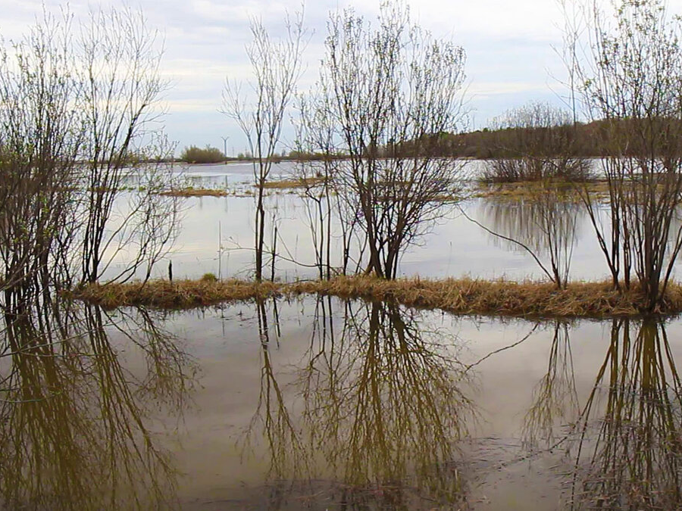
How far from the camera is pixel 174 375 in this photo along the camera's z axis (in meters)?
7.65

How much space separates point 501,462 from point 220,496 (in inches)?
77.6

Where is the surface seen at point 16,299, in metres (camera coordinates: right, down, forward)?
(-4.93, 0.67, 11.00)

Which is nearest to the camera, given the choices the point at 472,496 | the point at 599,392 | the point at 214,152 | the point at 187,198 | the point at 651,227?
the point at 472,496

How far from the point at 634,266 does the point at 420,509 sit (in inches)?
304

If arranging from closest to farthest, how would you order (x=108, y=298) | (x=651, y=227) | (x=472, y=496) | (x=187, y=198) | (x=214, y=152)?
(x=472, y=496) < (x=651, y=227) < (x=108, y=298) < (x=187, y=198) < (x=214, y=152)

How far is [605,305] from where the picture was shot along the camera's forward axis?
9.36 metres

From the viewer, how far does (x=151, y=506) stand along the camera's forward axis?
15.4 ft

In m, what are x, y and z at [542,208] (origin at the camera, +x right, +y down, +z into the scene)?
(3.24, -0.75, 11.16)

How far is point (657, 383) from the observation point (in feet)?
21.9

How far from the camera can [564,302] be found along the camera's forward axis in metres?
9.57

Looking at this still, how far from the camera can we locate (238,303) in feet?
36.2

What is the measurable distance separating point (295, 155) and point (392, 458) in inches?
337

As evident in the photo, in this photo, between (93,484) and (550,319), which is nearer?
(93,484)

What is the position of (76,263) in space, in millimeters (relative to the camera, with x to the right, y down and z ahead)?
(-4443, 128, 12141)

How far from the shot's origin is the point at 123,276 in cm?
1341

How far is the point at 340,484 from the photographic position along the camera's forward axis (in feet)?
15.7

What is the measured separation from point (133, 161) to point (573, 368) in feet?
25.9

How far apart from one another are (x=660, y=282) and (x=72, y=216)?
8648mm

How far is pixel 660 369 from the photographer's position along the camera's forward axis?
709 centimetres

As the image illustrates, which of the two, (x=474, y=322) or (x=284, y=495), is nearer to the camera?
(x=284, y=495)

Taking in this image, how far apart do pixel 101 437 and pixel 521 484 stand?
3469 mm

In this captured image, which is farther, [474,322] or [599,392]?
[474,322]
